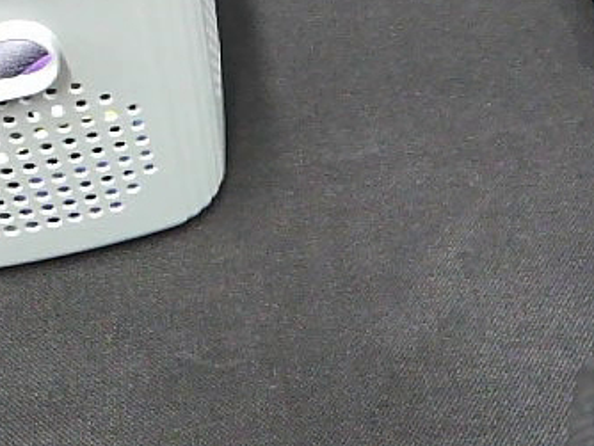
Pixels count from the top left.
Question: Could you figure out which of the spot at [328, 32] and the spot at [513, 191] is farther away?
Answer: The spot at [328, 32].

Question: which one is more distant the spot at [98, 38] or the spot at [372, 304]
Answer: The spot at [372, 304].

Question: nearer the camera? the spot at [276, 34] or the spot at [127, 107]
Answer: The spot at [127, 107].

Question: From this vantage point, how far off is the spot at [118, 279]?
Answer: 0.433 m.

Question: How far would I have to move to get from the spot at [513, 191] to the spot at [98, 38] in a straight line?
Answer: 0.228 m.

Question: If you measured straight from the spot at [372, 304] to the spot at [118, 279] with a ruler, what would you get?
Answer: 0.126 m.

